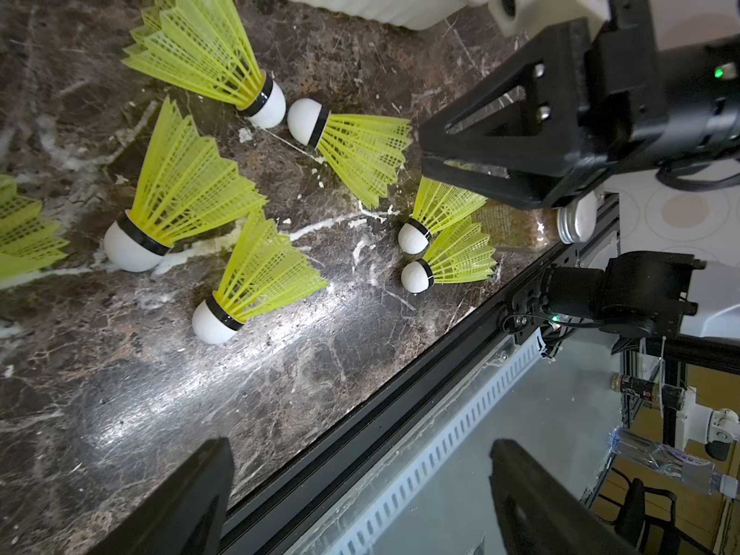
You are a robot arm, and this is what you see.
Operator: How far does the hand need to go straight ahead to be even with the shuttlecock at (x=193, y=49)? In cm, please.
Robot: about 11.0 cm
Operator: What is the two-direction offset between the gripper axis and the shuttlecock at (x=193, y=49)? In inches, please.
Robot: 3.0 in left, then 4.4 in up
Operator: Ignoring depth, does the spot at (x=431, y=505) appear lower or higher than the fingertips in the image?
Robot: lower
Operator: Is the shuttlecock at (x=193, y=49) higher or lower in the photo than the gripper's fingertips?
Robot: higher
